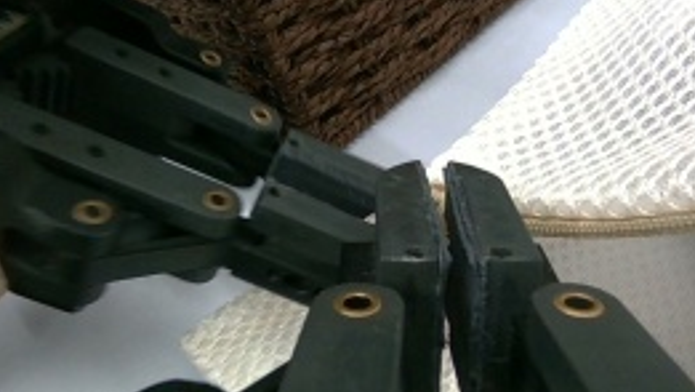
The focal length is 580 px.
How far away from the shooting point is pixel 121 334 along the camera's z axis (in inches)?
7.34

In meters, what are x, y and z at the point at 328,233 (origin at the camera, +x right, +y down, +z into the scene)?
(-0.003, 0.007, 0.115)

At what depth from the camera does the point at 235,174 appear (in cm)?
13.6

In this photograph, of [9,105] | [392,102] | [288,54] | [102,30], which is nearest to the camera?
[9,105]

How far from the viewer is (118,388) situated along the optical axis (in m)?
0.175

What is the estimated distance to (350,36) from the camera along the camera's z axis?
0.182 meters

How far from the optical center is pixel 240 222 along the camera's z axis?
0.114 metres

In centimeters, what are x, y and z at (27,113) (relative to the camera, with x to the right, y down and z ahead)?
(-5.7, -1.5, 10.7)

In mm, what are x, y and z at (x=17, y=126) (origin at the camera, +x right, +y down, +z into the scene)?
(-57, -12, 104)

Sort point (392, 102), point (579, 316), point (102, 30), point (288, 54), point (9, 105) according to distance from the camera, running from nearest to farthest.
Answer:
point (579, 316)
point (9, 105)
point (102, 30)
point (288, 54)
point (392, 102)

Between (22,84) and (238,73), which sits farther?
(238,73)

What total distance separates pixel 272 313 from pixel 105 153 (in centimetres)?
5.6

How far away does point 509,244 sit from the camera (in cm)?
7.5

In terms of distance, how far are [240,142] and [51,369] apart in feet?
0.353

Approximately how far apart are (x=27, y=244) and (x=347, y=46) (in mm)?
114

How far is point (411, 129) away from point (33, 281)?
0.132m

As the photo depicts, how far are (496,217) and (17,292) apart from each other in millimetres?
87

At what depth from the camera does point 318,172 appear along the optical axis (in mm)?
130

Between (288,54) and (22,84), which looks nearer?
(22,84)

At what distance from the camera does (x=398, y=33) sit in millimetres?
193

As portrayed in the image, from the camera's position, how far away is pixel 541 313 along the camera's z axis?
65mm

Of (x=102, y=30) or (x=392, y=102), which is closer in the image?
(x=102, y=30)
